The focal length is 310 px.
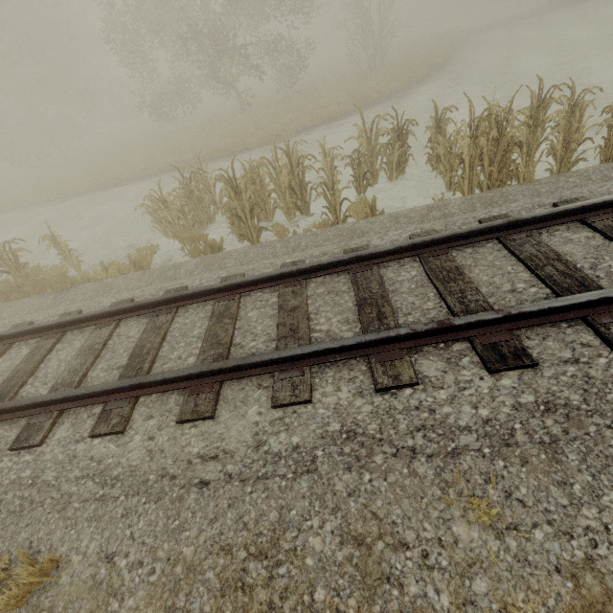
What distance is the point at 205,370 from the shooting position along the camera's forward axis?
10.6ft

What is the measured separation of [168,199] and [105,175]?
14.2 metres

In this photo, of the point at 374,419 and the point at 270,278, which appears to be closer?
the point at 374,419

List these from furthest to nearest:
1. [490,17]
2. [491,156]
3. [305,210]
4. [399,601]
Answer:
[490,17]
[305,210]
[491,156]
[399,601]

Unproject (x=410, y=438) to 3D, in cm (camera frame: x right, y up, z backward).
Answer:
(85, -108, -252)

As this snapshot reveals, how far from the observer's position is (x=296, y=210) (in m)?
7.76

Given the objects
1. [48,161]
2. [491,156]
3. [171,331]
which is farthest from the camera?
[48,161]

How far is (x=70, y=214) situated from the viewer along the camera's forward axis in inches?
579

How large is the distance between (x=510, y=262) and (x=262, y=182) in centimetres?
560

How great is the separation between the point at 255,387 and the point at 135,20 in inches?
987

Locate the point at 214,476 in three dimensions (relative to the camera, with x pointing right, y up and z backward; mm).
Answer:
(-816, -1502, -2707)

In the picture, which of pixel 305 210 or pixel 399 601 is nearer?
pixel 399 601

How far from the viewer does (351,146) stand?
11969mm

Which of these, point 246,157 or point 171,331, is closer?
point 171,331

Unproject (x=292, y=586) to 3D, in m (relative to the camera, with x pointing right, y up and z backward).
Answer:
(-0.09, -1.89, -2.07)

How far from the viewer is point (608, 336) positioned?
2.62 m

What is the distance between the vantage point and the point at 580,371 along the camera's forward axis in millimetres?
2514

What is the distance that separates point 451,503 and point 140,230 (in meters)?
11.5

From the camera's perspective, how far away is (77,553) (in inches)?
100

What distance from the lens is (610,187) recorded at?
4.32m

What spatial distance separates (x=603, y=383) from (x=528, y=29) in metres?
34.5

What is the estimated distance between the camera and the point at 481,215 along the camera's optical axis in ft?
15.0
